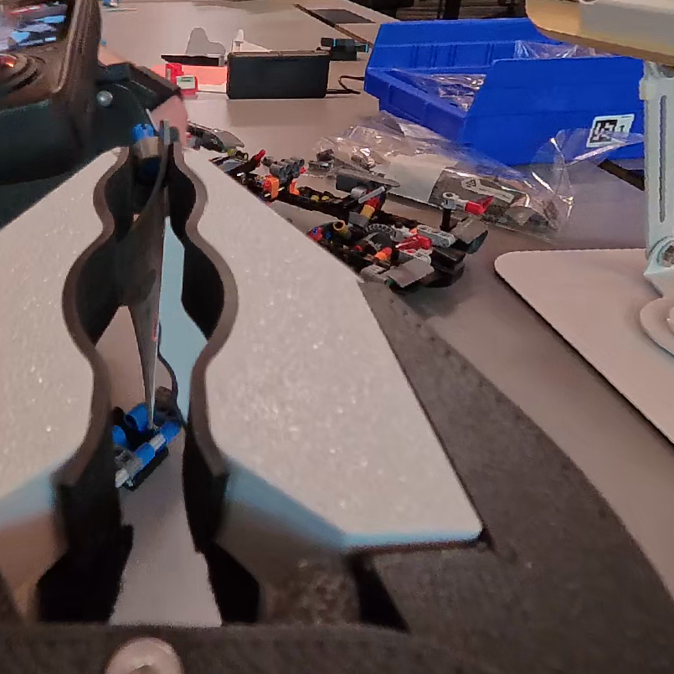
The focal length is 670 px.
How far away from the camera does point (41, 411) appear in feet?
0.23

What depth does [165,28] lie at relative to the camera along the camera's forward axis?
1294 mm

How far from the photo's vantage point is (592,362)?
40.9 centimetres

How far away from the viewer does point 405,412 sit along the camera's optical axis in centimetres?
8.3

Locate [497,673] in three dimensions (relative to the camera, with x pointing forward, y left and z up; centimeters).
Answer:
(6.4, -1.1, -2.5)

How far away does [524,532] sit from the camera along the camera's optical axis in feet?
0.25

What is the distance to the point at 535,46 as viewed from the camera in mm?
646

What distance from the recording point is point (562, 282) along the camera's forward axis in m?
0.48

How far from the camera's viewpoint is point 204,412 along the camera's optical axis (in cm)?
7.7

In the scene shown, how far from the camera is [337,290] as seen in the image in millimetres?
97

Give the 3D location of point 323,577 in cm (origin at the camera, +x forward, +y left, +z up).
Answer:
(6.6, 0.2, -2.0)

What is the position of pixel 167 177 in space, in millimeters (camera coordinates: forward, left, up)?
(127, 33, 31)
